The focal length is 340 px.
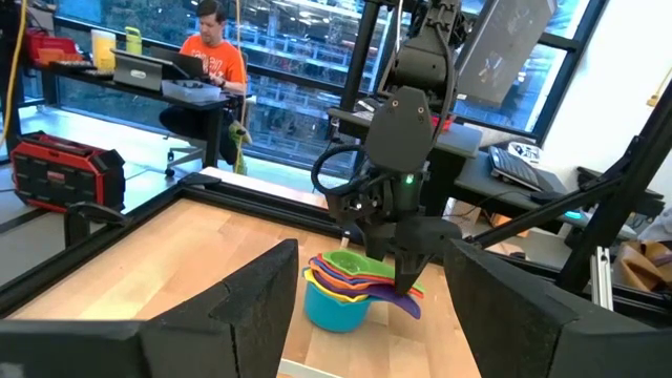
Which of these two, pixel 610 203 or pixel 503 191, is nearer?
pixel 610 203

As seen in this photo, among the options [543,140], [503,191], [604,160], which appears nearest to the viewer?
[503,191]

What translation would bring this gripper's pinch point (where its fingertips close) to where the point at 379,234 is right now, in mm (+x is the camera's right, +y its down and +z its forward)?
(38, 32, 300)

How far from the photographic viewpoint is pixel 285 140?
3.322m

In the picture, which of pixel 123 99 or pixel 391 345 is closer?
pixel 391 345

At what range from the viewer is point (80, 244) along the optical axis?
0.416 meters

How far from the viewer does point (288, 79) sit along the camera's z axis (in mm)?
3155

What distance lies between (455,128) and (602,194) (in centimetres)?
77.5

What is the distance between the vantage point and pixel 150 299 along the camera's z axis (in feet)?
1.265

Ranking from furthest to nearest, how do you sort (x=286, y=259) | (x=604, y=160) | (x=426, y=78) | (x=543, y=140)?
(x=543, y=140), (x=604, y=160), (x=426, y=78), (x=286, y=259)

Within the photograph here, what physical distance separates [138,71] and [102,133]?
173.7 cm

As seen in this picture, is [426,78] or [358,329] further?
[358,329]

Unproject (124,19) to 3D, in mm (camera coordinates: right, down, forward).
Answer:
(-1955, -1573, 3058)

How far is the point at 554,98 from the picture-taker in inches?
118.79

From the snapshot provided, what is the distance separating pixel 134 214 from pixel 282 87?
2.872 metres

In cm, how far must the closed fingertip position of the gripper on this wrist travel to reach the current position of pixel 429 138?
23.7

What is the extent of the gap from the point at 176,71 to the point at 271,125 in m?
1.532

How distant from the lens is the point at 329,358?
369 mm

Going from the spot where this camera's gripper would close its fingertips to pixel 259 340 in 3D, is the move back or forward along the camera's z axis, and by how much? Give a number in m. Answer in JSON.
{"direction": "back", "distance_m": 0.038}

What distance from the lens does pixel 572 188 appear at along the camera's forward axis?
298.9cm

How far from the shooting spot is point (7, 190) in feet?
6.360

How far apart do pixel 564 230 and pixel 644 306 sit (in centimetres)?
34.0

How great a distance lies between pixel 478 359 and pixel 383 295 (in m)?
0.317

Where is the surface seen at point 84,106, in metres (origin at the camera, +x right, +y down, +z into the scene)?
(-2.521, -0.848, 3.327)

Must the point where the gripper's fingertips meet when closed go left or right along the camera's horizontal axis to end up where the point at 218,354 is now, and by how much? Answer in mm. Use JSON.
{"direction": "left", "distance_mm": 29}

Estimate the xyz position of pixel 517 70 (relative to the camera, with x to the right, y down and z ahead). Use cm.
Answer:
(61.7, -42.1, 117.0)

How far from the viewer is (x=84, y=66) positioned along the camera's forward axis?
1767 millimetres
